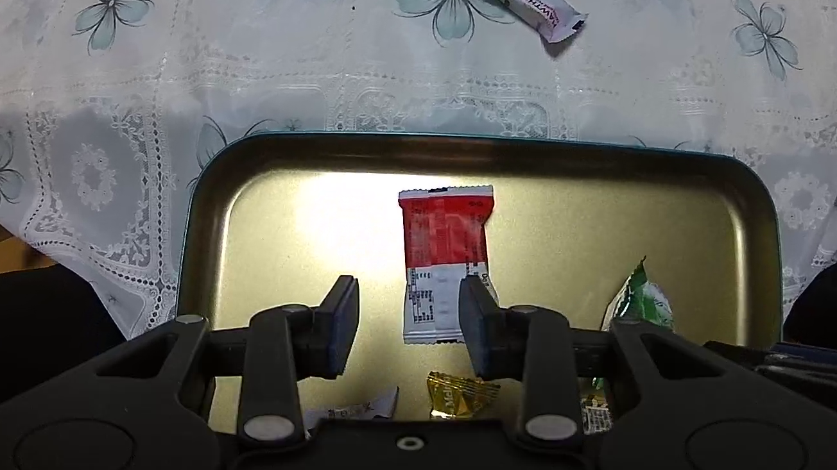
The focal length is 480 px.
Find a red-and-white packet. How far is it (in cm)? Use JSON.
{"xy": [445, 251], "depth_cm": 22.8}
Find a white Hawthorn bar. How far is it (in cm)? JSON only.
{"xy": [536, 4], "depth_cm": 27.2}
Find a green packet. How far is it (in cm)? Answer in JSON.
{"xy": [642, 303], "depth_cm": 20.4}
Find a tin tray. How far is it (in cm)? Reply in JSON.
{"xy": [536, 145], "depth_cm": 22.4}
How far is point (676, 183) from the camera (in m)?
0.24
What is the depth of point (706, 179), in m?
0.24
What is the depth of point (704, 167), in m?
0.23
